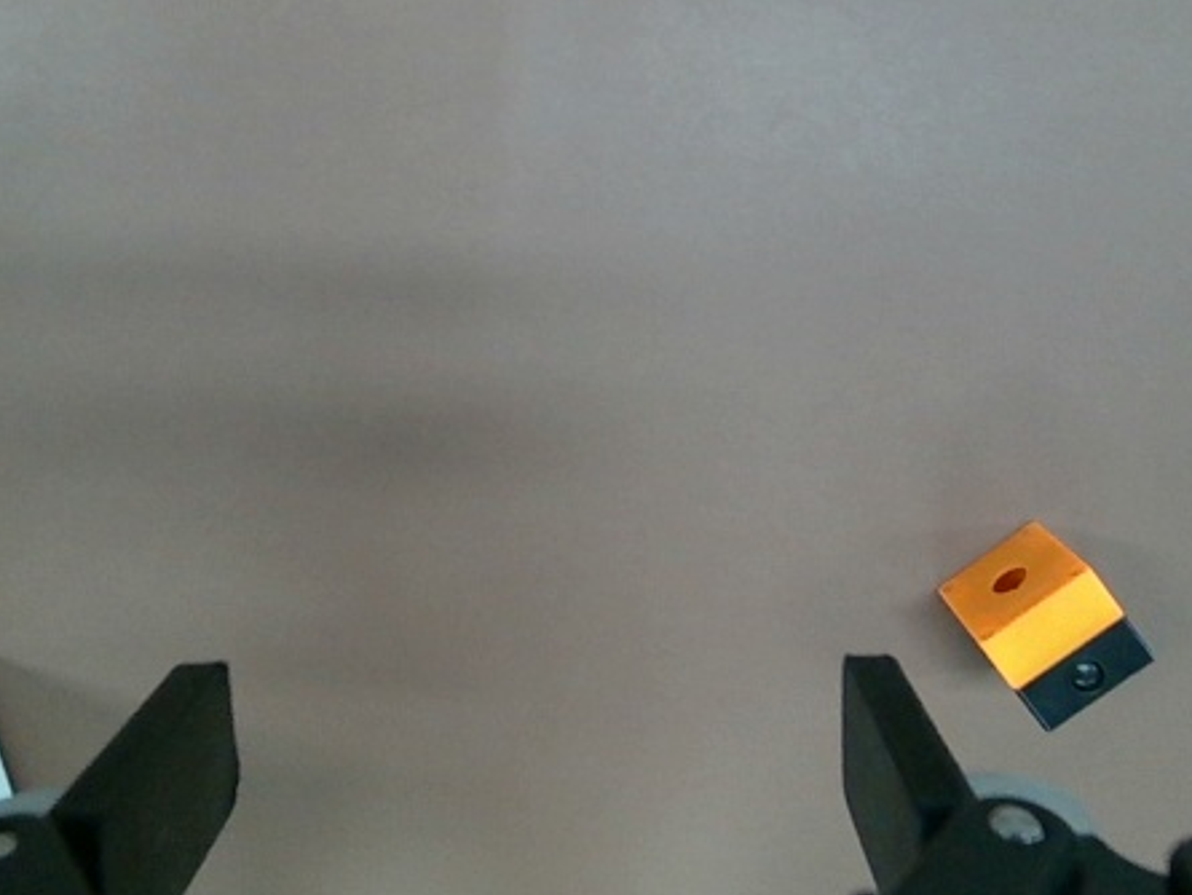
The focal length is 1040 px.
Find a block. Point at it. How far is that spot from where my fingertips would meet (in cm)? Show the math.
Where the fingertips would meet: at (538, 676), depth ≈ 16.4 cm
Block: at (1032, 601), depth ≈ 54.7 cm
Forward = object depth - fingertip depth = 54.7 - 16.4 = 38.3 cm
Right of the fingertips ≈ 23.7 cm
Down from the fingertips ≈ 10.1 cm
Distance = √(forward² + right² + down²) = √(38.3² + 23.7² + 10.1²) = 46.2 cm
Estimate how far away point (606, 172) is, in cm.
58.2
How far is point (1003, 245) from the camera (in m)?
0.587
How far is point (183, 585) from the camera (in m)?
0.617
